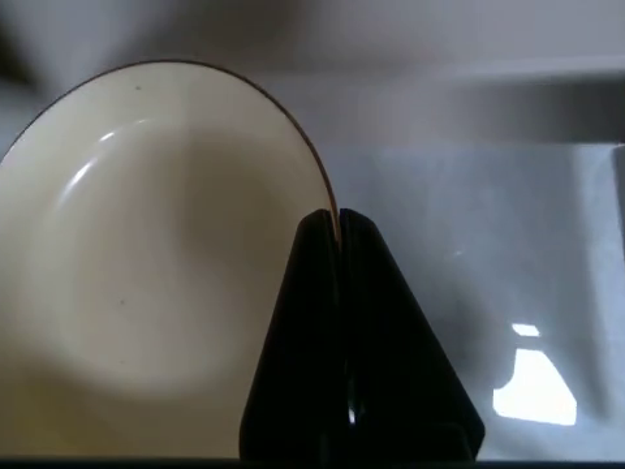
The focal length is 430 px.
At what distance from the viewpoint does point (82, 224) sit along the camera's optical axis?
6.45 inches

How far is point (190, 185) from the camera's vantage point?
160 millimetres

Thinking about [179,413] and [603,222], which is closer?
[179,413]

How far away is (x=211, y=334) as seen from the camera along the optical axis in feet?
0.51

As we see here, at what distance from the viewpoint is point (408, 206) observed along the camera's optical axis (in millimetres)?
573

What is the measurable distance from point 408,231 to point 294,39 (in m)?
0.28

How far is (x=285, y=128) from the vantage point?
138 millimetres

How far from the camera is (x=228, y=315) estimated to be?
0.16 meters

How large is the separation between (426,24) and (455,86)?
68 millimetres

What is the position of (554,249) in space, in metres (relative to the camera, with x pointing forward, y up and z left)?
(0.528, -0.018, -0.298)

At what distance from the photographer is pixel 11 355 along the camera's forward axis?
14.9 centimetres

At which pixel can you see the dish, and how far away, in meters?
[137, 261], 0.163 meters

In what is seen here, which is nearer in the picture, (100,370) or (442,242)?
(100,370)

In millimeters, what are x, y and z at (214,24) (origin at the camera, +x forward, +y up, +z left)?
(479, 239, 112)

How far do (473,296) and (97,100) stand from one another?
52.0 centimetres

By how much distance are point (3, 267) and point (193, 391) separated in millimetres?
83

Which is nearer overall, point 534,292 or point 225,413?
point 225,413

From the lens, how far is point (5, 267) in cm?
15.3
